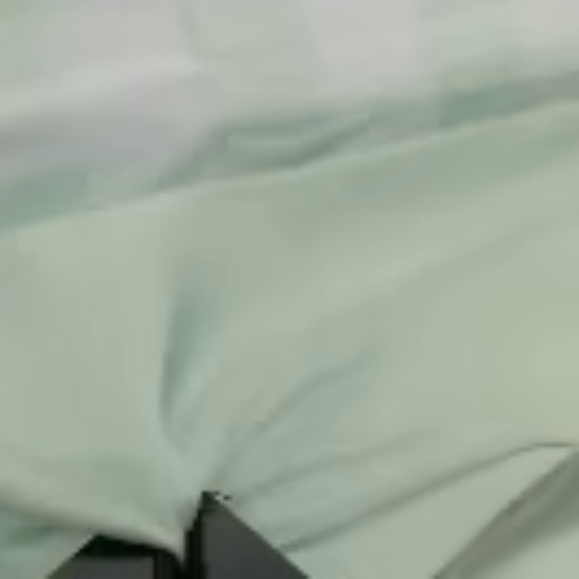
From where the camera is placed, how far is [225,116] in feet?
0.943

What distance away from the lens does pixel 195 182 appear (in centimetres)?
28.1

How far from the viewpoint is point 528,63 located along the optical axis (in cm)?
34.7

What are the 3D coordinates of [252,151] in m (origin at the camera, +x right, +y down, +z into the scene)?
(-0.010, -0.038, 0.292)

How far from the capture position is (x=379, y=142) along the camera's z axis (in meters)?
0.313

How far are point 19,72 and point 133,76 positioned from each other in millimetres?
30

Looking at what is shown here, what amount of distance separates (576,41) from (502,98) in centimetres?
3.8

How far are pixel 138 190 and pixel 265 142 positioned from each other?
1.64 inches

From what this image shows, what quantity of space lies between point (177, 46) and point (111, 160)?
3.6 cm

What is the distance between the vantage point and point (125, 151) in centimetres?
27.1

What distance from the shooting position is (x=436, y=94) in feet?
1.073

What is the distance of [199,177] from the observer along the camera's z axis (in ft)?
0.926

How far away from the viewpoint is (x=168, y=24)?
0.913ft

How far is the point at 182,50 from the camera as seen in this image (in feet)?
0.919

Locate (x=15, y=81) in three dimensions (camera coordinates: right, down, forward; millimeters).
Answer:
(-67, -51, 256)

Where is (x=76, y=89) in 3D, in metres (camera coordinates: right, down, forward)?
(-0.053, -0.050, 0.263)
